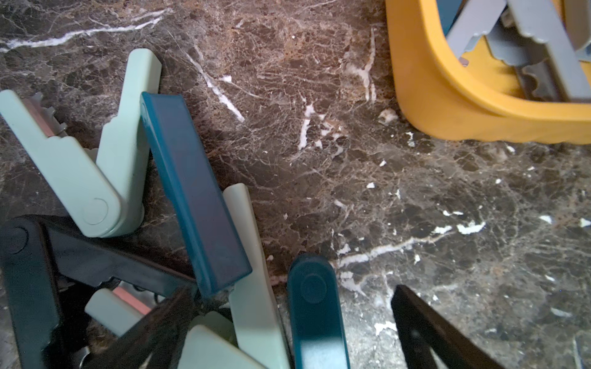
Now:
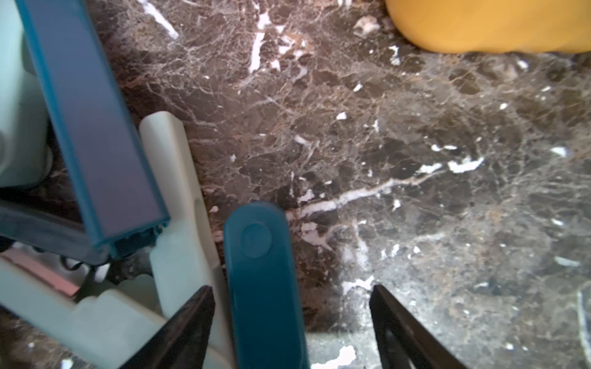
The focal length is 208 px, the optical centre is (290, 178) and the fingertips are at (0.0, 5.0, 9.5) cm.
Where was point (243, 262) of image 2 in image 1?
[304, 306]
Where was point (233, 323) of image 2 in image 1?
[295, 355]
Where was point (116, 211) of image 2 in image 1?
[221, 267]
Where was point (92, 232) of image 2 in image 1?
[207, 284]
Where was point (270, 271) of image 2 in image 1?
[325, 315]
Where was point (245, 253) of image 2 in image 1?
[306, 300]
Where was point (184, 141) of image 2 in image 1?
[250, 203]
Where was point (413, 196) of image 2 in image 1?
[430, 252]
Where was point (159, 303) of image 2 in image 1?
[235, 338]
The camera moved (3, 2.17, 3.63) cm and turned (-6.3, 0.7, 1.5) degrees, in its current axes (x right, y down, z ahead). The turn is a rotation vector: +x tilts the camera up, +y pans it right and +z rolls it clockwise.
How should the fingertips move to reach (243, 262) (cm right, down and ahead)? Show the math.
Match in image 1: (304, 306)
Lens distortion: small
With the camera's turn undone = (304, 306) rotated by (6.3, -0.7, -1.5) degrees = (304, 276)
Disparity in x = 304 − 243 = 61 px
Pixels from centre = 304 − 290 = 14 px
Depth = (focal length × move right − pixels from centre × move ahead) / disparity = (208 × 3 − 14 × 3.63) / 61 = (624 − 50.82) / 61 = 573.18 / 61 = 9.4 cm
Right of the camera ≈ -2.1 cm
Down from the camera ≈ 3.6 cm
From the fingertips = (right, down, depth) − fingertips = (-2.1, 3.6, 9.4) − (0.0, 5.0, 9.5) = (-2.1, -1.4, -0.1) cm
Between the fingers? maybe
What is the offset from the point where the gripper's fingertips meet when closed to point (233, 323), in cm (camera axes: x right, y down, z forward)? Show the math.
Match in image 1: (295, 355)
Lens distortion: small
With the camera's turn undone = (295, 355) rotated by (6.3, -0.7, -1.5) degrees = (296, 319)
Disparity in x = 296 − 233 = 63 px
Pixels from centre = 296 − 290 = 6 px
Depth = (focal length × move right − pixels from centre × move ahead) / disparity = (208 × 3 − 6 × 3.63) / 63 = (624 − 21.78) / 63 = 602.22 / 63 = 9.6 cm
Right of the camera ≈ -2.6 cm
Down from the camera ≈ 6.3 cm
From the fingertips = (right, down, depth) − fingertips = (-2.6, 6.3, 9.6) − (0.0, 5.0, 9.5) = (-2.6, 1.3, 0.1) cm
Between the fingers? maybe
